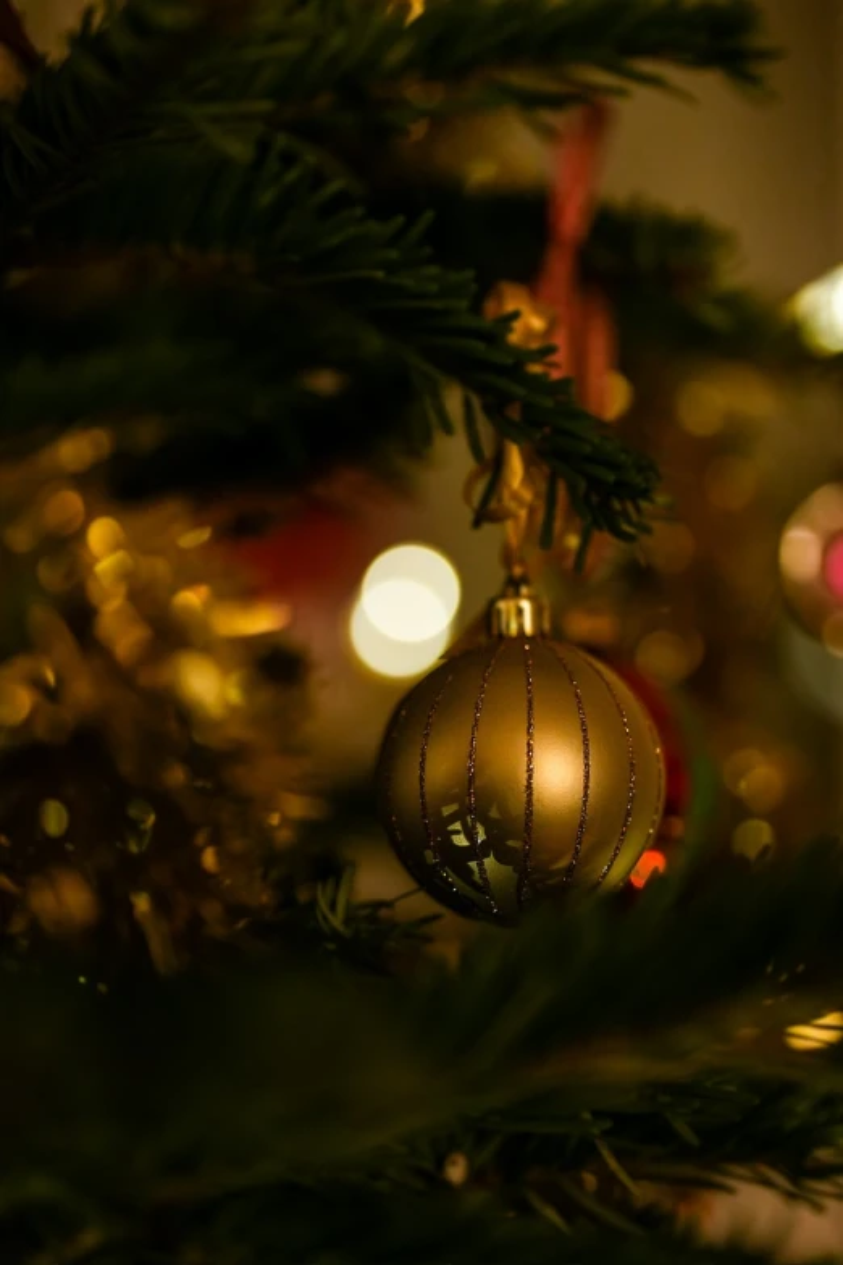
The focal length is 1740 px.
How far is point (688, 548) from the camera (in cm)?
65.7
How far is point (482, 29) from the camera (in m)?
0.361
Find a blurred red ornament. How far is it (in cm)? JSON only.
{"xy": [666, 735], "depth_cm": 43.6}
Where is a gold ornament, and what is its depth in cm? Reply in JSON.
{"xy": [520, 769], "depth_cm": 33.9}
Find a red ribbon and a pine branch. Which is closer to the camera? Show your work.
Red ribbon: pixel (562, 262), depth ≈ 45.5 cm
Pine branch: pixel (352, 291), depth ≈ 33.9 cm
Compare the depths: 33.9 < 45.5
Closer to the camera: pine branch
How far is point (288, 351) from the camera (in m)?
0.432
